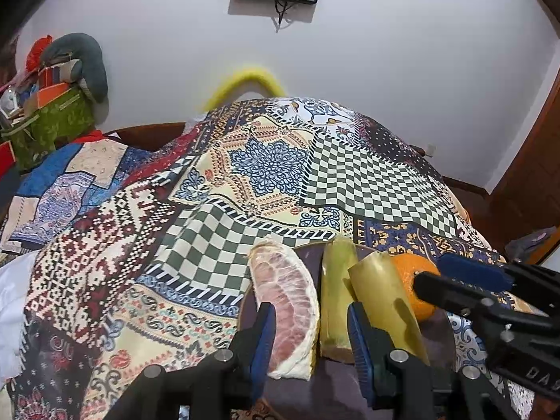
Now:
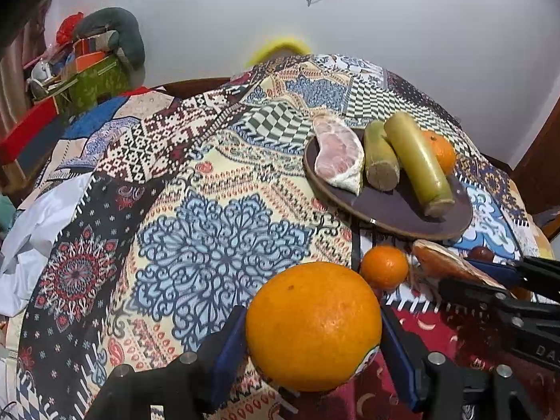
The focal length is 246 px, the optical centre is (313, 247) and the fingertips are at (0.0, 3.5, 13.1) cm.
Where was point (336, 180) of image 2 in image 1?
[279, 373]
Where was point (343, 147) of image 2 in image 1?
[290, 312]
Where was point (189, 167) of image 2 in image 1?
[103, 363]
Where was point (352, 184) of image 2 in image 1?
[301, 372]
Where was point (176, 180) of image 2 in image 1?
[95, 382]
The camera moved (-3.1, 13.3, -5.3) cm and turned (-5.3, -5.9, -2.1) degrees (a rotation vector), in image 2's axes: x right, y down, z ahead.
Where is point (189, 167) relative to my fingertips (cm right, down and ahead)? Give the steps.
In image 1: (103, 363)
Lens distortion: too large to triangulate
Depth by eye: about 18.3 cm
Right of the camera: about -10.7 cm
Down from the camera: about -6.8 cm
Offset = (right, down, depth) - fingertips = (-10.7, -6.8, 18.3) - (0.0, 3.5, 13.1) = (-10.7, -10.3, 5.2) cm
Between the fingers? no
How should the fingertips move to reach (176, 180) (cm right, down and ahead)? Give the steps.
In image 1: (95, 382)
Lens distortion: too large to triangulate
Depth by eye: about 17.4 cm
Right of the camera: about -11.2 cm
Down from the camera: about -5.5 cm
Offset = (right, down, depth) - fingertips = (-11.2, -5.5, 17.4) - (0.0, 3.5, 13.1) = (-11.2, -9.0, 4.3) cm
Between the fingers? no
